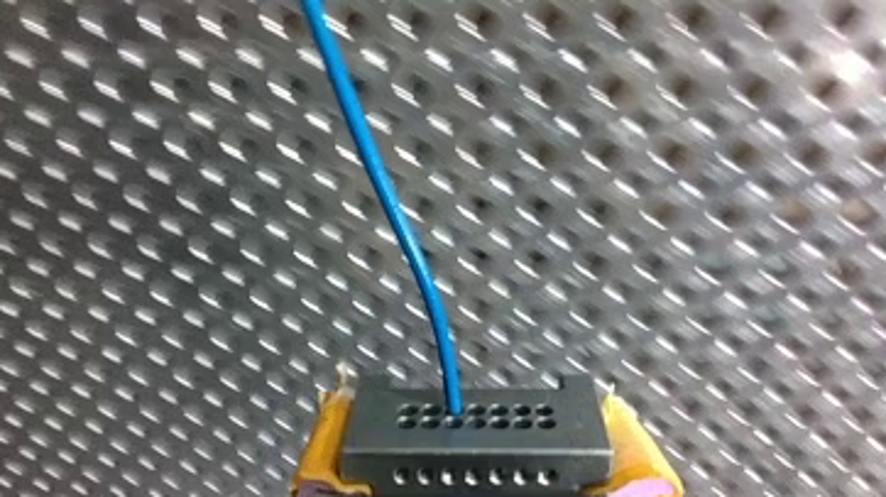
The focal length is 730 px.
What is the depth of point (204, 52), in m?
0.234
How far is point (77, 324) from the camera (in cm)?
29.9
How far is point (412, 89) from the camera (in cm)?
23.0
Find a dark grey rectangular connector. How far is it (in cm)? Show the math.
Pixel: (524, 446)
Edge pixels: (345, 437), (605, 434)
Span in the image = sqrt((605 - 345)^2 + (437 - 434)^2) = 260 px
Physical span: about 4.0 cm
Distance from the camera = focal length * physical span / span in the image = 730 * 4.0 / 260 = 11.2 cm
